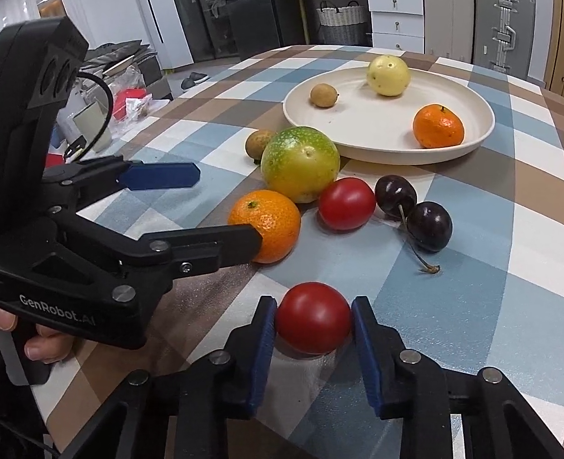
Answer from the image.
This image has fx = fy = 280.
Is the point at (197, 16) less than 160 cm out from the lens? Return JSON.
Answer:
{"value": false}
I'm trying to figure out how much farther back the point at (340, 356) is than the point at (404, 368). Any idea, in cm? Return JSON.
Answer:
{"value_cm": 5.9}
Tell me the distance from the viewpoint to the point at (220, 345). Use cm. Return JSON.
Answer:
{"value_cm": 14.5}
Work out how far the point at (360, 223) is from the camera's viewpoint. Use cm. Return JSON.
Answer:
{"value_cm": 16.8}
